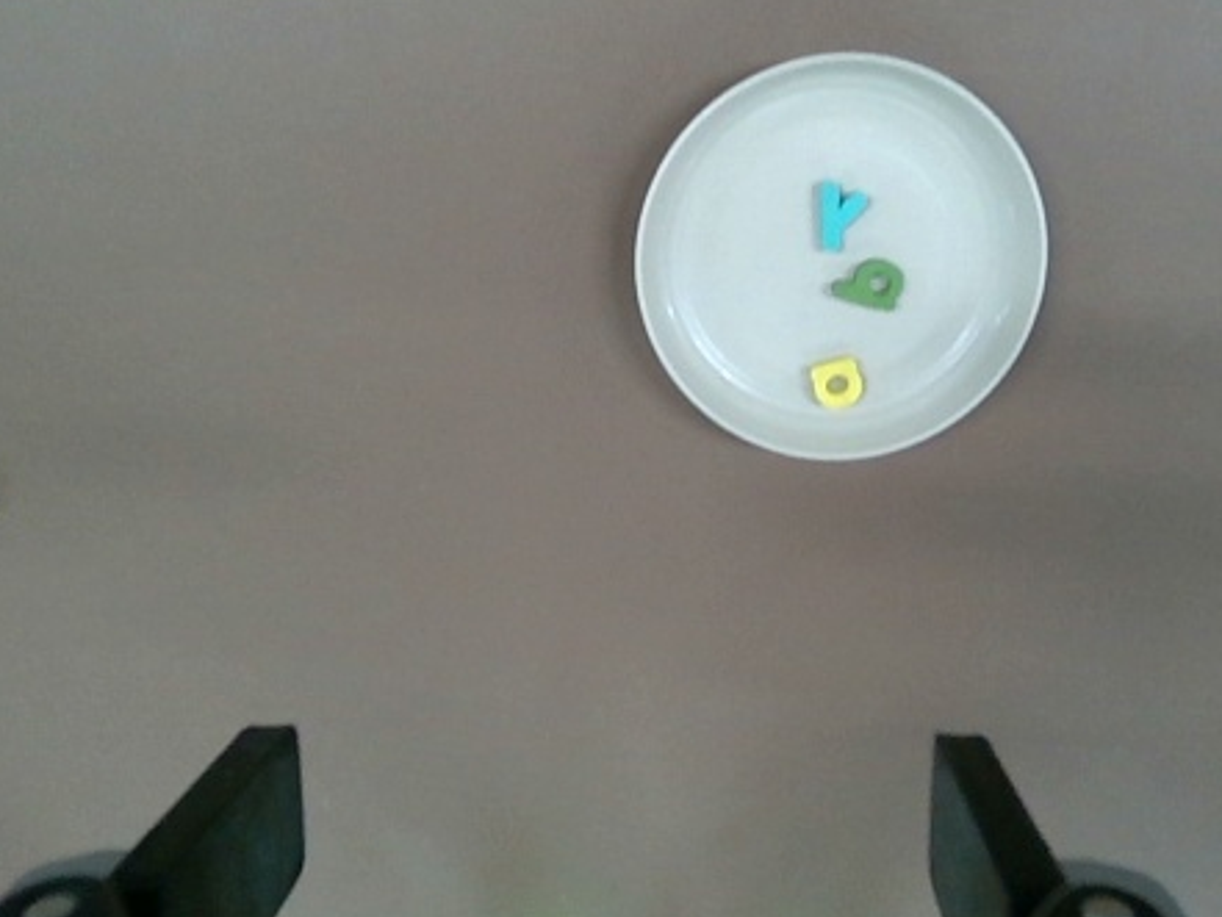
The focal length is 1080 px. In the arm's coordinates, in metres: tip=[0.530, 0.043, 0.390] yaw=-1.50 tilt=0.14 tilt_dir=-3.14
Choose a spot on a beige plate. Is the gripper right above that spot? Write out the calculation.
Beige plate: at (719, 322)
Going straight down, the gripper lands at: (673, 293)
Gap right in the image ≈ 0.023 m
Gap up in the image ≈ -0.016 m
Image right, in the arm's axes = (cos(yaw), sin(yaw)) = (cos(-1.50), sin(-1.50)) = (0.071, -0.997)
Image up, in the arm's axes = (-sin(yaw), cos(yaw)) = (0.997, 0.071)
Move = gap right × image right + gap up × image up = 0.023 × (0.071, -0.997) + (-0.016) × (0.997, 0.071) = (-0.014, -0.024) m
Goal = tip + move = (0.530, 0.043) + (-0.014, -0.024) = (0.516, 0.019) m
Distance to move = √((-0.014)² + (-0.024)²) = 0.028 m
Lined up (within 0.02 m)? 0.028 ≥ 0.02, so no
